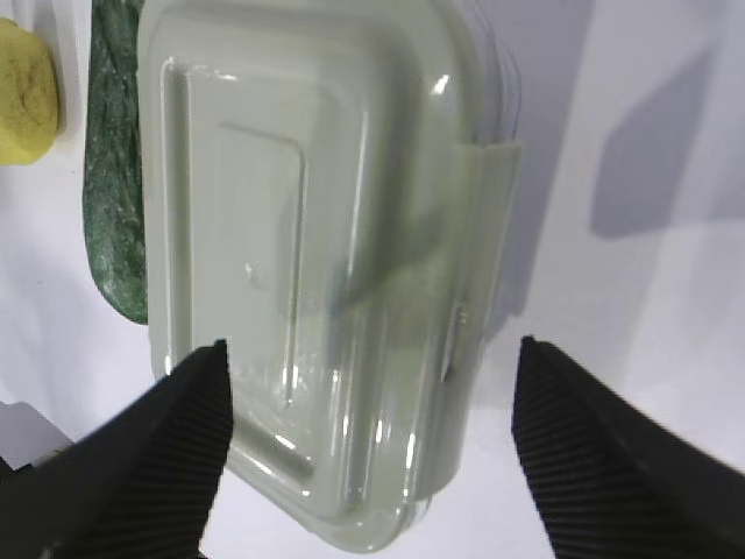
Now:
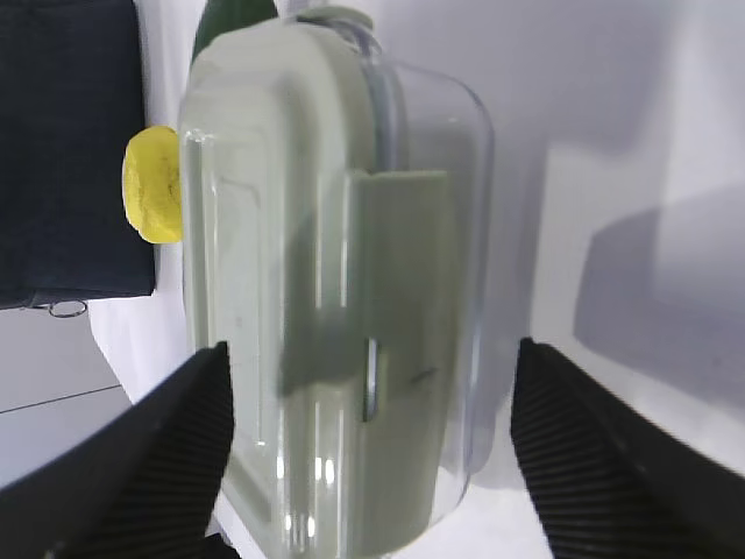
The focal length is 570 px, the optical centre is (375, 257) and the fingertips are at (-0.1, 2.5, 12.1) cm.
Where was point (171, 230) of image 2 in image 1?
[27, 151]
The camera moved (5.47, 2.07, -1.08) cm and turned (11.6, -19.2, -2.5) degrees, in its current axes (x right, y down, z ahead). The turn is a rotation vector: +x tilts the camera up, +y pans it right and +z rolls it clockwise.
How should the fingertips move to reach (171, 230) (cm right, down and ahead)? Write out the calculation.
Same point in image 1: (27, 151)
Lens distortion: small
With the camera's turn undone = (27, 151) rotated by (-11.6, 19.2, 2.5) degrees = (257, 265)
Disparity in x = 257 − 171 = 86 px
Pixels from centre = 257 − 375 = -118 px
Depth = (focal length × move right − pixels from centre × move ahead) / disparity = (570 × 5.47 − (-118) × (-1.08)) / 86 = (3117.9 − 127.44) / 86 = 2990.46 / 86 = 34.8 cm
Right of the camera = (x − centre x) × depth / focal length = (171 − 375) × 34.8 / 570 = -12.5 cm
Down from the camera = (y − centre y) × depth / focal length = (230 − 257) × 34.8 / 570 = -1.6 cm
From the fingertips = (right, down, depth) − fingertips = (-12.5, -1.6, 34.8) − (-0.1, 2.5, 12.1) = (-12.4, -4.1, 22.7) cm
Between the fingers? no
